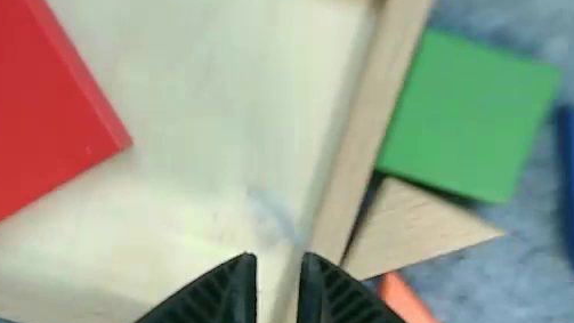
(1) If the red triangle @ <26, 120> were pushed sideways toward the image's middle, would it go left or right?
Solution: right
(2) To get the red triangle @ <26, 120> sliding toward the tan triangle @ <411, 226>, which side of it do I hit, left or right, camera view?
Solution: left
(3) Which half of the picture (right or left) would you mask so that the green square stays visible?
Solution: left
